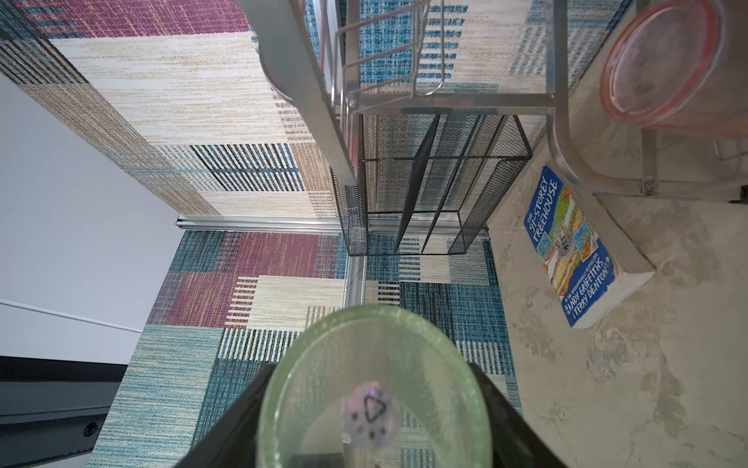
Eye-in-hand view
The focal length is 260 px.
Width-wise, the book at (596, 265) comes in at 5 inches.
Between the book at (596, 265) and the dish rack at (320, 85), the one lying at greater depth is the book.
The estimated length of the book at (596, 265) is 8 inches.
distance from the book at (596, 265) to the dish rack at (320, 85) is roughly 15 inches
